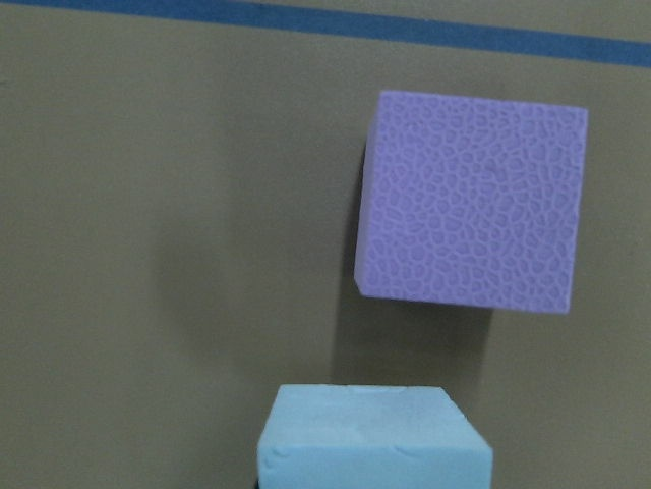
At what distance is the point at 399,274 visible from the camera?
0.447ft

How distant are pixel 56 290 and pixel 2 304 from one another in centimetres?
2.4

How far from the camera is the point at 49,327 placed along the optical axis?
0.658 feet

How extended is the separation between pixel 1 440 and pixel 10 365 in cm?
3.4

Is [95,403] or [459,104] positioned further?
[95,403]

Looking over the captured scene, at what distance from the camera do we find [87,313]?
0.656 ft

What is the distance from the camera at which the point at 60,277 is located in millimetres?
200

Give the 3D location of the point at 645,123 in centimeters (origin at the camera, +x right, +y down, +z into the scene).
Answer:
(13.2, -4.9, 19.4)

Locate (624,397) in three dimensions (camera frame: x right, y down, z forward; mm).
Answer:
(126, 66, 198)

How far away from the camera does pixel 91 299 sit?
0.655ft

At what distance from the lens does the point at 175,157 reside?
0.197 m

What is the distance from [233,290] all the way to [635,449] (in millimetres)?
184

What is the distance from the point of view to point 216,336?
0.199 meters

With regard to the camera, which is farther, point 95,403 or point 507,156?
point 95,403

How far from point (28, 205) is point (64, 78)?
5.5cm

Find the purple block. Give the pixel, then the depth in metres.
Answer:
(473, 199), 0.135 metres

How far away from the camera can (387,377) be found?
0.653ft
